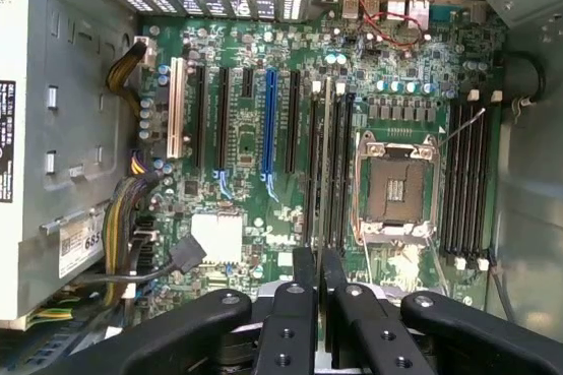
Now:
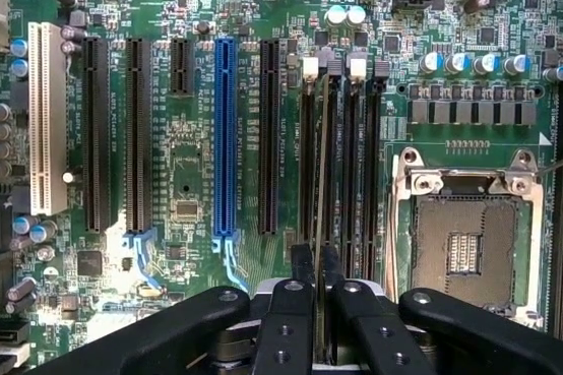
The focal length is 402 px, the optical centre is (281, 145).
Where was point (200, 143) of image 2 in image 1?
[255, 124]
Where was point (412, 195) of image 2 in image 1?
[368, 156]
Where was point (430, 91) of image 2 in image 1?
[380, 101]
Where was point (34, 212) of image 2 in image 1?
[168, 156]
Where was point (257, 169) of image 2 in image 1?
[285, 139]
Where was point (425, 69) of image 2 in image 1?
[377, 89]
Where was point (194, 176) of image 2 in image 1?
[250, 142]
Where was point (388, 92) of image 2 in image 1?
[357, 101]
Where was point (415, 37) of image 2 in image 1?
[373, 71]
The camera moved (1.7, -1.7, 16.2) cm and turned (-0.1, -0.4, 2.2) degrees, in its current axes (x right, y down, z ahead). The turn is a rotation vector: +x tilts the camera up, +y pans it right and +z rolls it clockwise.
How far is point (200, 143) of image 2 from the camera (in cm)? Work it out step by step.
Match in image 1: (255, 124)
Lens distortion: small
Corrected for the turn = (255, 124) rotated by (0.1, 0.4, -2.2) degrees = (257, 124)
Shift in x = 257 - 200 = 57 px
Pixels from centre = 257 - 281 = -24 px
Depth = (focal length * move right - pixels from centre * move ahead) / shift = (402 * 1.7 - (-24) * 16.2) / 57 = (683.4 - (-388.8)) / 57 = 1072.2 / 57 = 18.8 cm
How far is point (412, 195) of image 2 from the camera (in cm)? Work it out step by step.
Match in image 1: (368, 156)
Lens distortion: small
Corrected for the turn = (368, 156) rotated by (0.1, 0.4, -2.2) degrees = (371, 152)
Shift in y = 152 - 195 = -43 px
Pixels from centre = 152 - 145 = 7 px
Depth = (focal length * move down - pixels from centre * move ahead) / shift = (402 * (-1.7) - 7 * 16.2) / (-43) = (-683.4 - 113.4) / (-43) = -796.8 / (-43) = 18.5 cm
